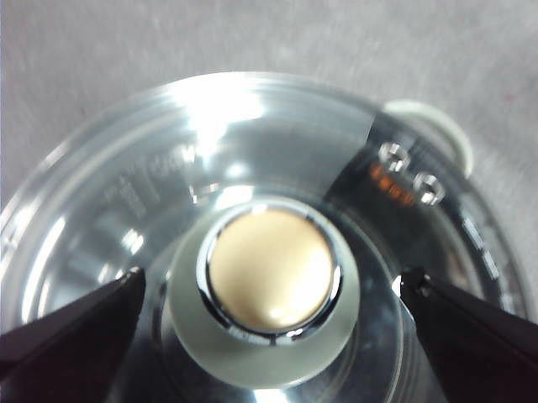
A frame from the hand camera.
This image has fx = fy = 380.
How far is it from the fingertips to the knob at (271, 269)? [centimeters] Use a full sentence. From the fingertips, the distance to the knob at (271, 269) comes to 1.6 cm.
